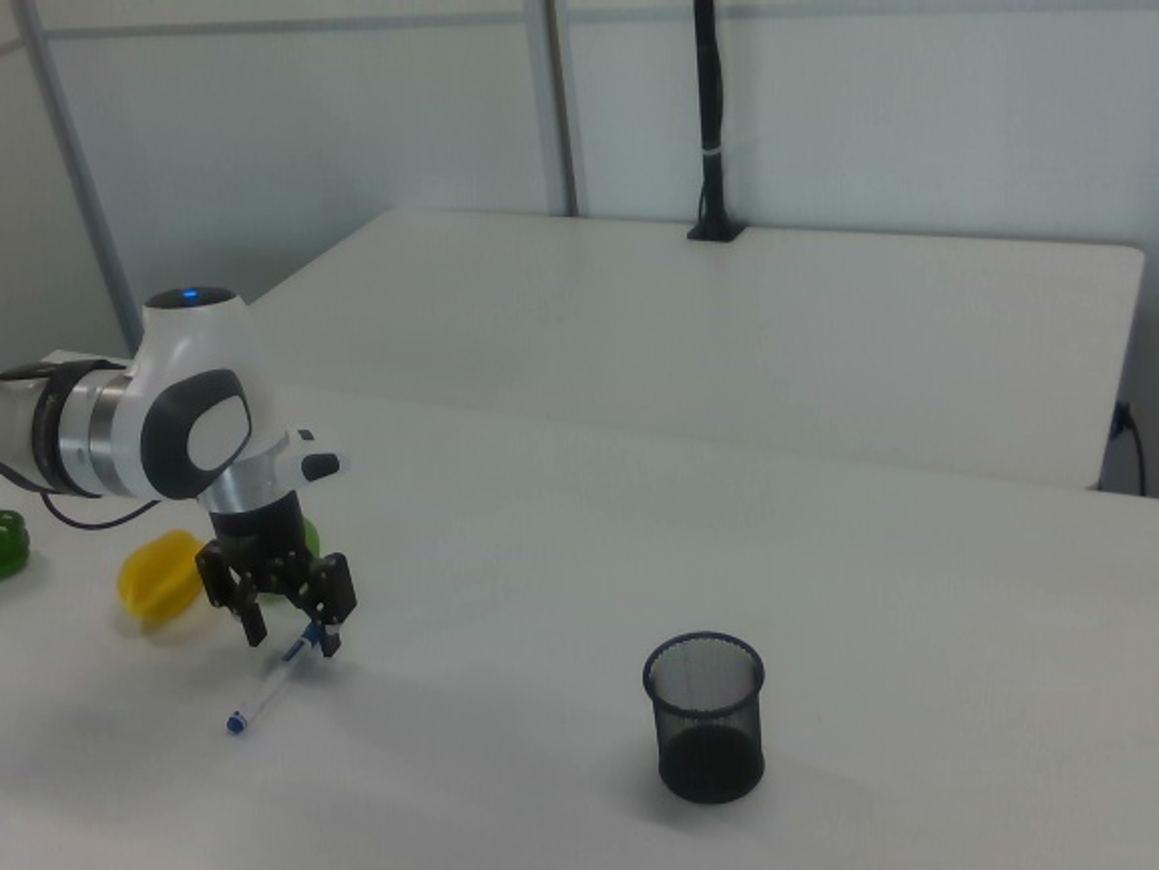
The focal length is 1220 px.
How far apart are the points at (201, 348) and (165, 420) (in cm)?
7.4
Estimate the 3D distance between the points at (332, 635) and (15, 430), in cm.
33.2
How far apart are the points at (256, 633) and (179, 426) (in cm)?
31.5
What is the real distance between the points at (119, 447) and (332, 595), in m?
0.253
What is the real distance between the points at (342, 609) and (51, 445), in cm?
29.4
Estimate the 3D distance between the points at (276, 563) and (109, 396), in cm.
23.7
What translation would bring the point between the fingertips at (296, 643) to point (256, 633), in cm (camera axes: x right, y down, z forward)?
-3.8, -0.9, 0.5
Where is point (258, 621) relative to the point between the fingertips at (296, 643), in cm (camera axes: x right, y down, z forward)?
-3.7, -2.0, 0.7
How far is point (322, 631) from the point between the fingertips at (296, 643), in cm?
5.3
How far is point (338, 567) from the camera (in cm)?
106.1
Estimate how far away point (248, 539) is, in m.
1.025
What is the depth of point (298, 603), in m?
1.073
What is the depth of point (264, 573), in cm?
107.6
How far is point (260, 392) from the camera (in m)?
0.975
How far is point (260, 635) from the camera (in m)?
1.142
